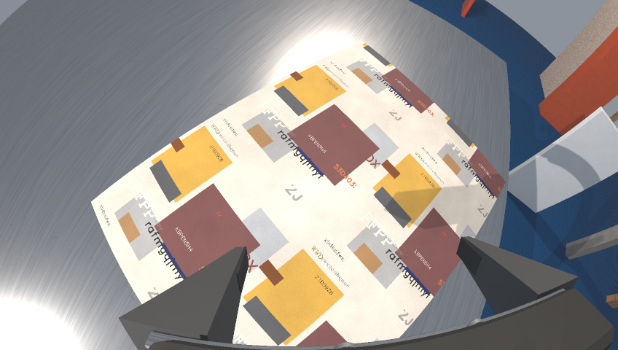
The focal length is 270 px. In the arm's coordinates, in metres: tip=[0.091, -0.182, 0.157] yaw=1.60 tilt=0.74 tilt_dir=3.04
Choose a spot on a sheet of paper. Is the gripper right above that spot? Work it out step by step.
Sheet of paper: pixel (310, 203)
Spot straight below the gripper: (331, 265)
Error right in the image: about -0.014 m
Error up in the image: about 0.041 m
Image right, in the arm's axes = (cos(yaw), sin(yaw)) = (cos(1.60), sin(1.60)) = (-0.029, 1.000)
Image up, in the arm's axes = (-sin(yaw), cos(yaw)) = (-1.000, -0.029)
Move = error right * image right + error up * image up = -0.014 * (-0.029, 1.000) + 0.041 * (-1.000, -0.029) = (-0.041, -0.015) m
Target = tip + move = (0.091, -0.182) + (-0.041, -0.015) = (0.050, -0.197) m
Length of the move = sqrt((-0.041)^2 + (-0.015)^2) = 0.044 m
Lined up (within 0.02 m)? 0.044 >= 0.02, so no
